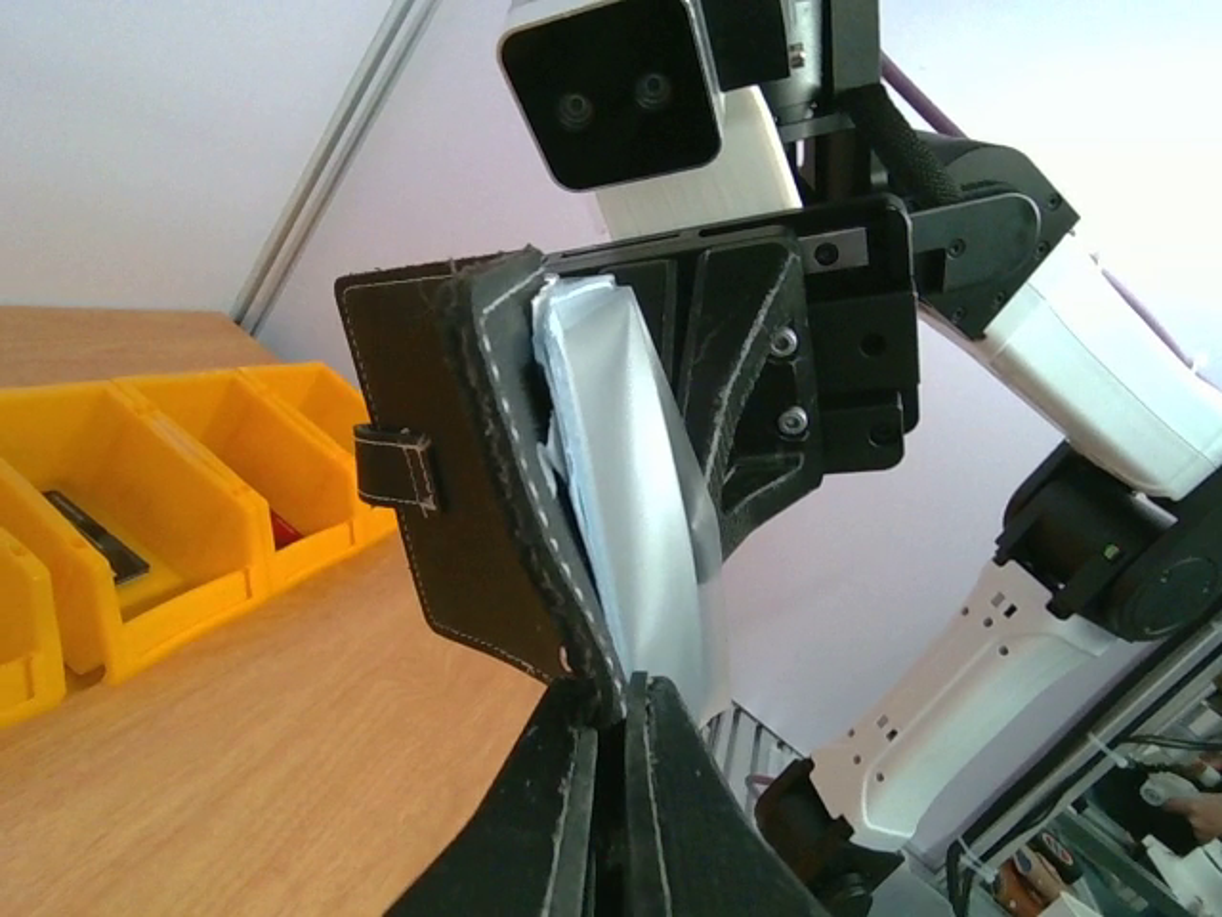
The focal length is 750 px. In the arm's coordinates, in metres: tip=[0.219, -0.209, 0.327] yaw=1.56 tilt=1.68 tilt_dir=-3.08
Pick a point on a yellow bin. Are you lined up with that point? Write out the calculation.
Yellow bin: pixel (31, 660)
Where the gripper would land if lowered straight down: (610, 717)
Gap right in the image ≈ -0.151 m
Gap up in the image ≈ 0.216 m
Image right, in the arm's axes = (cos(yaw), sin(yaw)) = (cos(1.56), sin(1.56)) = (0.011, 1.000)
Image up, in the arm's axes = (-sin(yaw), cos(yaw)) = (-1.000, 0.011)
Move = gap right × image right + gap up × image up = -0.151 × (0.011, 1.000) + 0.216 × (-1.000, 0.011) = (-0.218, -0.149) m
Target = tip + move = (0.219, -0.209) + (-0.218, -0.149) = (0.001, -0.358) m
Distance to move = √((-0.218)² + (-0.149)²) = 0.264 m
Lined up (within 0.02 m)? 0.264 ≥ 0.02, so no
